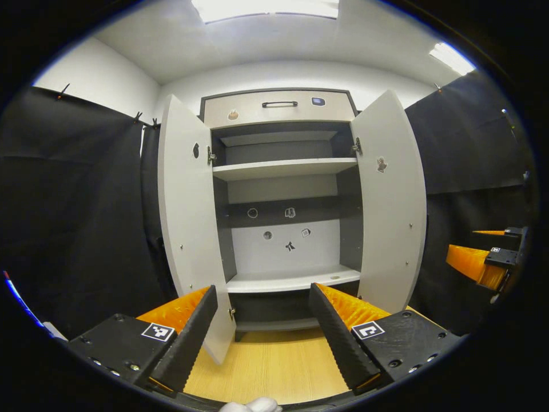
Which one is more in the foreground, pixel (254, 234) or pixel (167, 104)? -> Pixel (167, 104)
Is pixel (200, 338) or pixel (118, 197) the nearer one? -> Pixel (200, 338)
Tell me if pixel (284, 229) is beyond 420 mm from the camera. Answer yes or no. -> Yes
